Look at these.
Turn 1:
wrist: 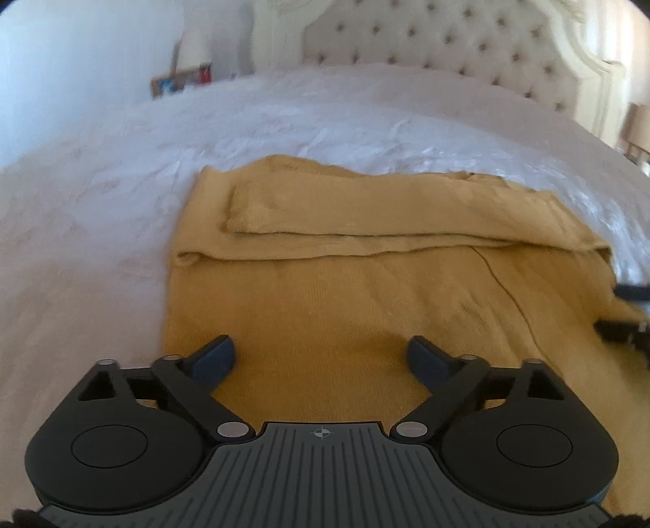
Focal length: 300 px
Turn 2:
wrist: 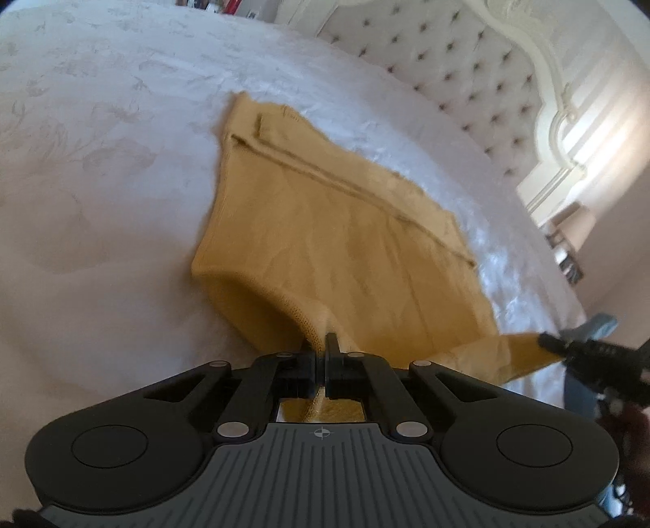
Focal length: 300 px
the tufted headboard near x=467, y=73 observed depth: 1092 mm
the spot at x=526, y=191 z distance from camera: 1325 mm
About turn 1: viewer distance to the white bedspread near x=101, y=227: 213 mm
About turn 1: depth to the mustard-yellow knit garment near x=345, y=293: 162 mm
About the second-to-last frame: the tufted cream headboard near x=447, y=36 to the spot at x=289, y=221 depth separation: 679 mm
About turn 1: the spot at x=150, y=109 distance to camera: 578 mm
